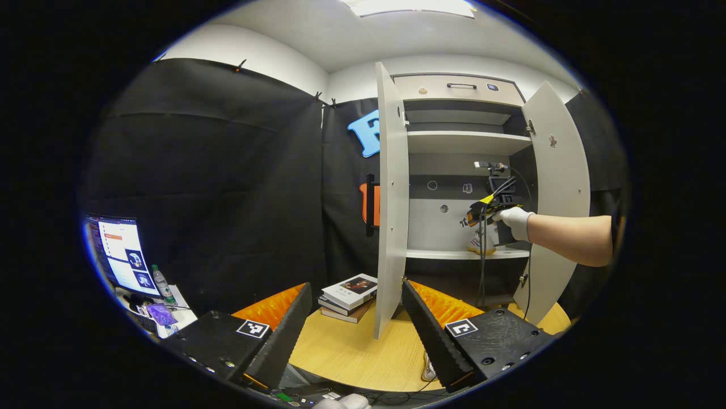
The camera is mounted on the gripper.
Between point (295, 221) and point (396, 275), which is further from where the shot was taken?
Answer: point (295, 221)
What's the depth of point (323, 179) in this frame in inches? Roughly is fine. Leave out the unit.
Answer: 43
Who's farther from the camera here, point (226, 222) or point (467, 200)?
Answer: point (467, 200)
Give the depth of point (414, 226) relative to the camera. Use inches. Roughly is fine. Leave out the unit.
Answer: 29
